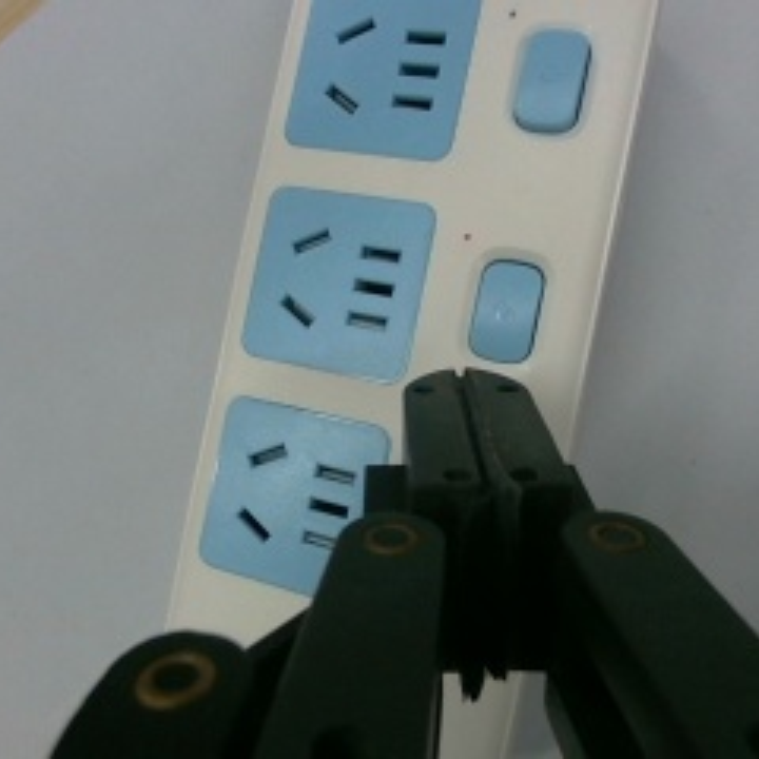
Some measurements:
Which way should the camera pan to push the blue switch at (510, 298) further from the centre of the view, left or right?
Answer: Left.
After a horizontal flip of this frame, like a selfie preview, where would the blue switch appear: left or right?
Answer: Left.
